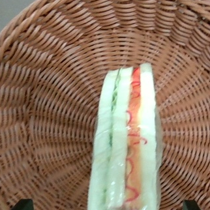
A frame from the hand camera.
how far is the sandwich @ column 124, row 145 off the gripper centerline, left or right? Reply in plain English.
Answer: Should be 0.9cm right.
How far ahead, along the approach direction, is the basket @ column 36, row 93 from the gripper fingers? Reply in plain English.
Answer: Around 13.1cm forward.
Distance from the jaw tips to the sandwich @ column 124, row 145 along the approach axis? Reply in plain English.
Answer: Still 3.7cm.
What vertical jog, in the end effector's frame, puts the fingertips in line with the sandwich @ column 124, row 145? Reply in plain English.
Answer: Looks like 2.9cm up.
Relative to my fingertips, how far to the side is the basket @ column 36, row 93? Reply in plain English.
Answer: Looks like 9.0cm left.
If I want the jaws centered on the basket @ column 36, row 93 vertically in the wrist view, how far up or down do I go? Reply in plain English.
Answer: Estimate: 6.4cm up.
